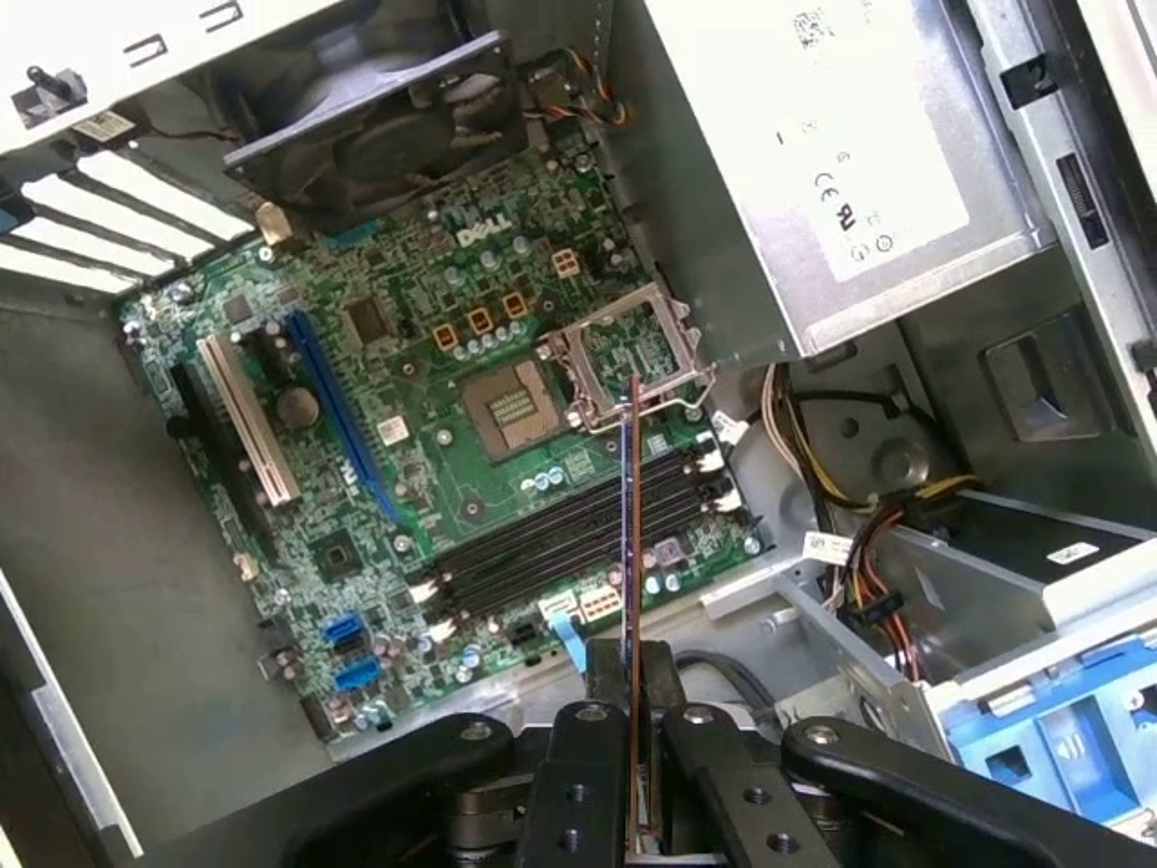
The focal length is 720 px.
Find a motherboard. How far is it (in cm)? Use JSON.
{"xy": [391, 396], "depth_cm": 34.9}
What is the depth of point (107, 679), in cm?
25.4
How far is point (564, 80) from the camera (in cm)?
28.8
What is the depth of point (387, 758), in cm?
10.0
